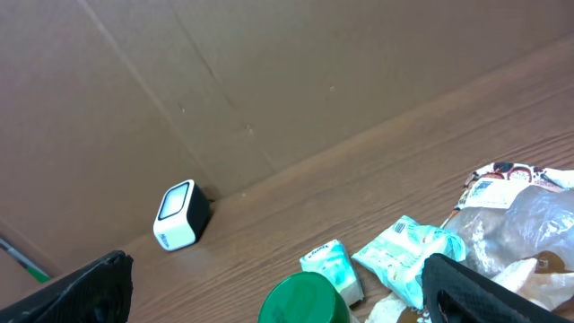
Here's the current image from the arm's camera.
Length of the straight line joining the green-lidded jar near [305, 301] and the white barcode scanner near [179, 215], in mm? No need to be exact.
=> 411
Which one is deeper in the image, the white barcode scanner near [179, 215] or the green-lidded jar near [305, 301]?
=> white barcode scanner
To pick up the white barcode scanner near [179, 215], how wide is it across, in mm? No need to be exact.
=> 111
